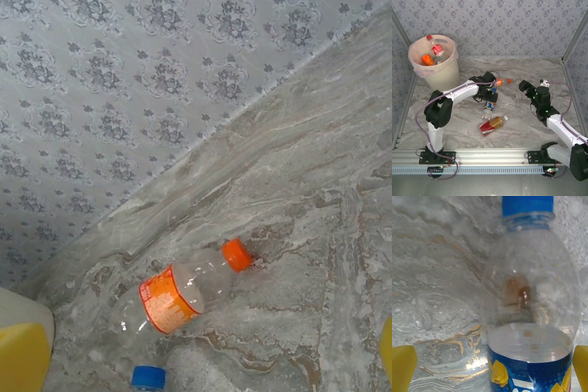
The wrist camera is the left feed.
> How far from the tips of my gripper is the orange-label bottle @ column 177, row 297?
23.3 centimeters.
